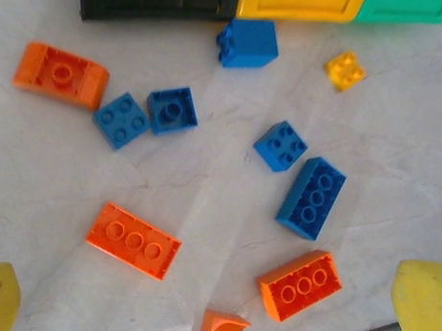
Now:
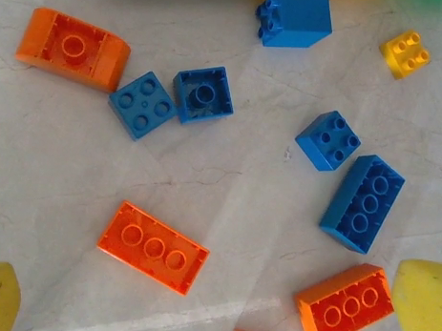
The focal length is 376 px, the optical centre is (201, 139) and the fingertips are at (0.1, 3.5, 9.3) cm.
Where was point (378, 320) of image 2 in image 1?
[327, 297]
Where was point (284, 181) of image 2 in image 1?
[245, 182]
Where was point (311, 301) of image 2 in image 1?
[269, 282]
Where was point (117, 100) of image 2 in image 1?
[100, 117]
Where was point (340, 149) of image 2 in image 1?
[290, 152]
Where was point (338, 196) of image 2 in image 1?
[290, 192]
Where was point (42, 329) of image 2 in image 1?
[39, 315]
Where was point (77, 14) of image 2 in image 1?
[64, 46]
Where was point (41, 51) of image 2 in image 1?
[34, 78]
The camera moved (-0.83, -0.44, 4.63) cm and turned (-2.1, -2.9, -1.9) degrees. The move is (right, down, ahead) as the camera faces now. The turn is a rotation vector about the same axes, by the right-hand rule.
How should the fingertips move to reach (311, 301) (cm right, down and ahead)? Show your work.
Match in image 1: (269, 282)
Lens distortion: small
With the camera's turn undone = (269, 282) rotated by (2.1, 2.9, 1.9) degrees = (283, 270)
Shift in y = 270 - 301 = -31 px
Pixels from centre = 270 - 139 = 131 px
Depth = (focal length · move down - pixels from centre · move ahead) / shift = (376 · (-0.44) - 131 · 4.63) / (-31) = (-165.44 - 606.53) / (-31) = -771.97 / (-31) = 24.9 cm
Right of the camera ≈ 7.4 cm
Down from the camera ≈ 10.9 cm
From the fingertips = (right, down, depth) - fingertips = (7.4, 10.9, 24.9) - (0.1, 3.5, 9.3) = (7.3, 7.4, 15.6) cm
Would closing now pinch that exact spot? no
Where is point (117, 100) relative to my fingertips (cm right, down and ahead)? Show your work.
Match in image 1: (100, 117)
Lens distortion: small
With the camera's turn undone = (100, 117) rotated by (2.1, 2.9, 1.9) degrees = (121, 100)
Shift in x = 121 - 117 = 4 px, too small to triangulate
Depth ≈ 22.6 cm
Right of the camera = (x - centre x) · depth / focal length = (117 - 201) · 22.6 / 376 = -5.0 cm
Down from the camera = (y - centre y) · depth / focal length = (100 - 139) · 22.6 / 376 = -2.3 cm
From the fingertips = (right, down, depth) - fingertips = (-5.0, -2.3, 22.6) - (0.1, 3.5, 9.3) = (-5.1, -5.8, 13.3) cm
Would closing now pinch that exact spot? no
